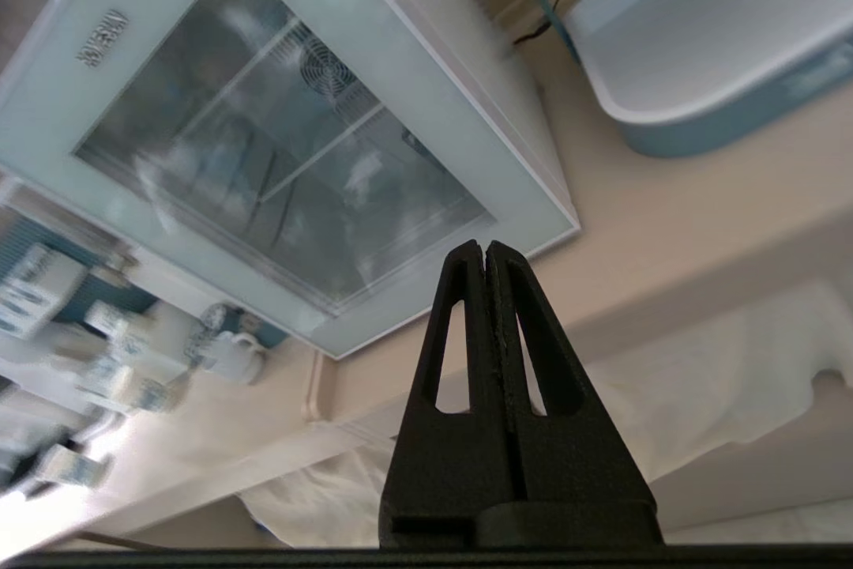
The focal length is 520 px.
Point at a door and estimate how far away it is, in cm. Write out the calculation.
Pixel: (440, 151)
Endpoints: (24, 180), (565, 180)
Apparent size = 565 − 24 = 541 px
Real size ≈ 53.5 cm
Depth = focal length × real size ÷ apparent size = 520 × 53.5 ÷ 541 = 51.4 cm
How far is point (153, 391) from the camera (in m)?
1.05
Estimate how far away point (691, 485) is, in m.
0.90
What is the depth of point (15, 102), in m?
0.43
